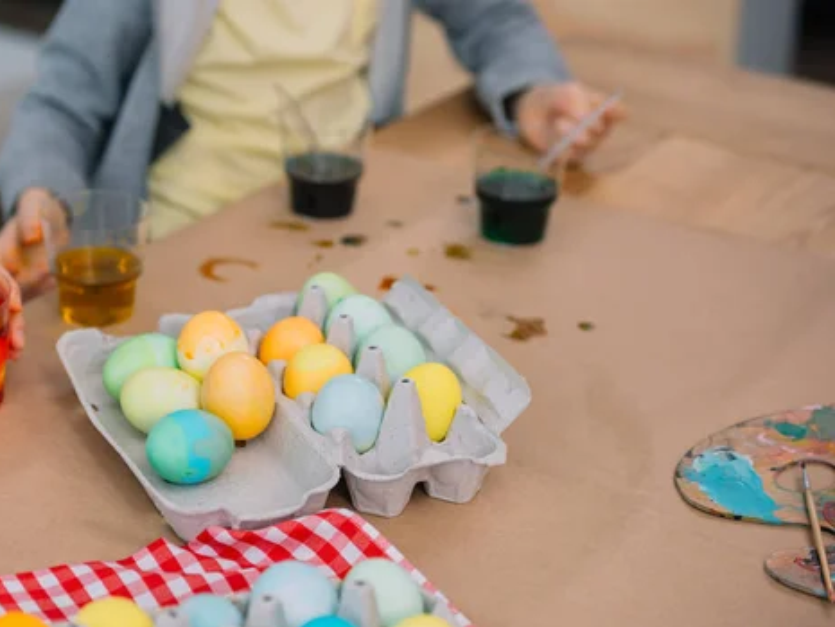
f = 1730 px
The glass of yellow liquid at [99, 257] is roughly 0.069 m across.
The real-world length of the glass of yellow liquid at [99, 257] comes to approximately 0.097 m.
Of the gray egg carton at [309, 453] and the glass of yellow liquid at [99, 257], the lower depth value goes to the gray egg carton.
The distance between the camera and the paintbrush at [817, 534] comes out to 0.992 m.
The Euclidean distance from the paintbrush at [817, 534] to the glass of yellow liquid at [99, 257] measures 0.527 m.
